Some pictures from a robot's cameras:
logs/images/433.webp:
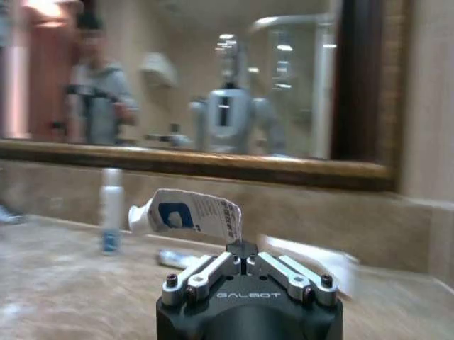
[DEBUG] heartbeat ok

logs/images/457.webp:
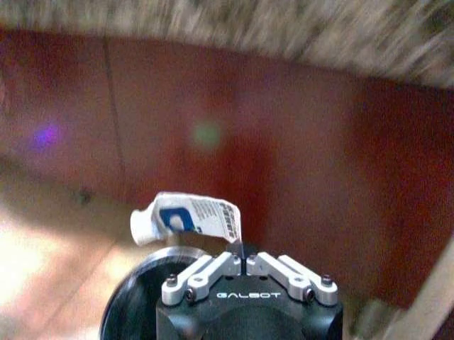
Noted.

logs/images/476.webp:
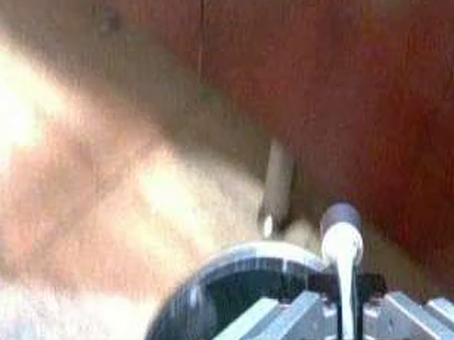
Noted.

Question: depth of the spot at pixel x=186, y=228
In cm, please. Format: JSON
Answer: {"value_cm": 84.7}

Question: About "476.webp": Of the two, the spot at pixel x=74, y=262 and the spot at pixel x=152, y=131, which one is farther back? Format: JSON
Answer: {"value": "spot at pixel x=152, y=131"}

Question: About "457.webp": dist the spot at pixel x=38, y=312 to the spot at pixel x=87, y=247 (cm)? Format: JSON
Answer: {"value_cm": 20.8}

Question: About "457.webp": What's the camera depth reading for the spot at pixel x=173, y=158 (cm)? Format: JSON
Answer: {"value_cm": 59.4}

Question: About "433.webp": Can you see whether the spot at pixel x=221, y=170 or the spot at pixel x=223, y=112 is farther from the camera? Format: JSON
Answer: {"value": "spot at pixel x=223, y=112"}

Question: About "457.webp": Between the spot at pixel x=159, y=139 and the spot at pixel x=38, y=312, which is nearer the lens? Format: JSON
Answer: {"value": "spot at pixel x=159, y=139"}

